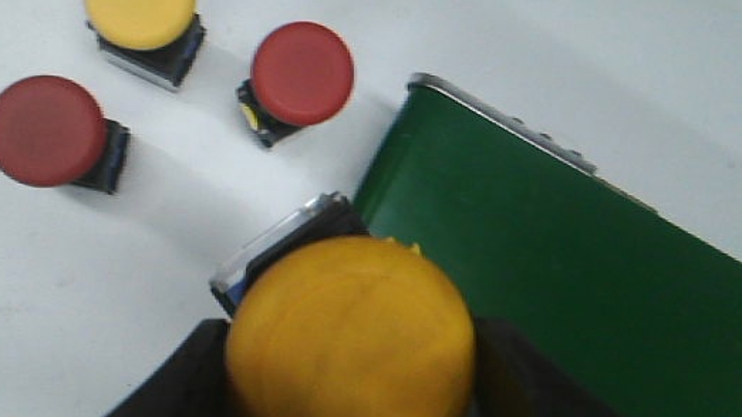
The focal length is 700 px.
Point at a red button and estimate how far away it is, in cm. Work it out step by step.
Pixel: (44, 123)
Edge pixels: (46, 76), (46, 185)
Size in the image = 185 − 76 = 109 px
Actual size ≈ 3.7 cm
Distance = focal length × actual size ÷ size in the image = 700 × 3.7 ÷ 109 = 23.8 cm
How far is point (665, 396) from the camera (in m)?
0.278
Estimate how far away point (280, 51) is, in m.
0.253
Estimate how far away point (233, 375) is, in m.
0.106
